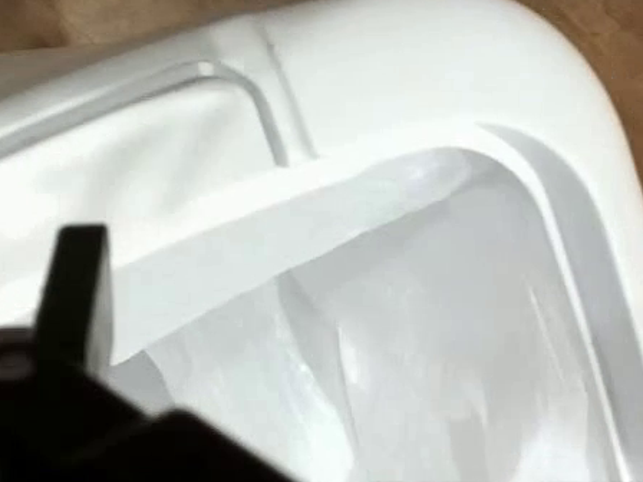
Given the point at (451, 20) and the point at (639, 155), the farther one from the lens is the point at (639, 155).
Given the point at (3, 105) and the point at (480, 182), the farther one from the lens is the point at (480, 182).
Given the point at (45, 360) and the point at (27, 322), the farther one from the lens is the point at (27, 322).
